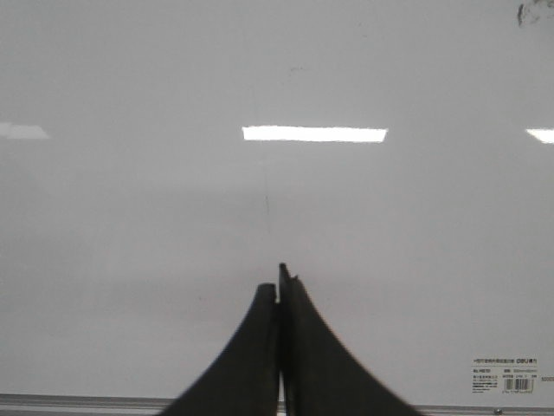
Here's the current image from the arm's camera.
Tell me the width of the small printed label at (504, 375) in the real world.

2.8 centimeters

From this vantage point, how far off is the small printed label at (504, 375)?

32.6 centimeters

